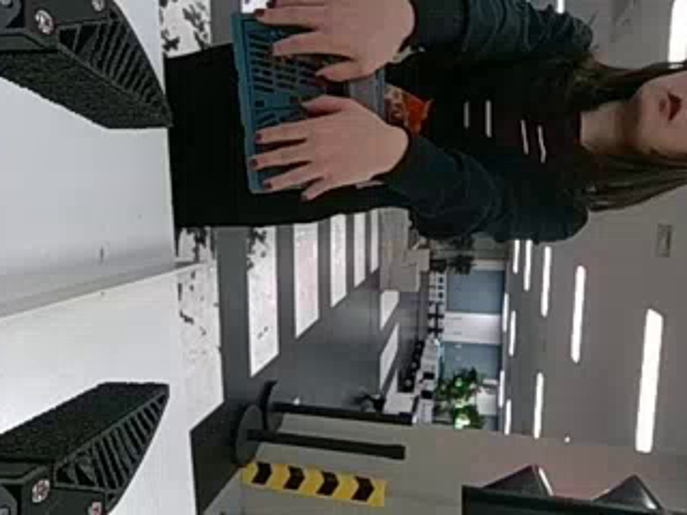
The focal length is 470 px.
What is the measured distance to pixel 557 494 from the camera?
238.1cm

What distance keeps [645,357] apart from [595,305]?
1.608m

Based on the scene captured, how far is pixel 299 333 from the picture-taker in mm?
3460

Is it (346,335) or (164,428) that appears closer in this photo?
(164,428)

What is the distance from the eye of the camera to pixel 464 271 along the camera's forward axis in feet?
48.203

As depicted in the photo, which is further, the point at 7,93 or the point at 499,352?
the point at 499,352

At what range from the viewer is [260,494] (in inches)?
102.33

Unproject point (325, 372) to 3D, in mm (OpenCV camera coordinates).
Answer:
(-163, 1033, 4188)

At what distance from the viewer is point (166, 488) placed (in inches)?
25.27

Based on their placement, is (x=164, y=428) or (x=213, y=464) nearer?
(x=164, y=428)

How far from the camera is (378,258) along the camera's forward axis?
660.9 cm

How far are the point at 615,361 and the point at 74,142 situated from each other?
5286 millimetres

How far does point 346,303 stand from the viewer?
16.009 ft

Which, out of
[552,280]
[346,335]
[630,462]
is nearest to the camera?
[630,462]

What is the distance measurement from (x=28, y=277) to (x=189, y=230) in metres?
1.656

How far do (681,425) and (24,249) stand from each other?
406.5 centimetres

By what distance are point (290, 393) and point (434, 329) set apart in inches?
476.29

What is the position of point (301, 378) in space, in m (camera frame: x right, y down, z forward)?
(-0.316, 0.921, 3.536)

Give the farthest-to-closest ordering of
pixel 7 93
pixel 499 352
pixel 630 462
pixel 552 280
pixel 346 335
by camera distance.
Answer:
pixel 499 352
pixel 552 280
pixel 346 335
pixel 630 462
pixel 7 93

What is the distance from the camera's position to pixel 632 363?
4.201m

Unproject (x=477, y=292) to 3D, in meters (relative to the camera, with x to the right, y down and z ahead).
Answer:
(4.224, 1.116, 14.677)

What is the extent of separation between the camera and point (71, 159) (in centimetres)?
47.3

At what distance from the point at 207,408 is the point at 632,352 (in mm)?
3839
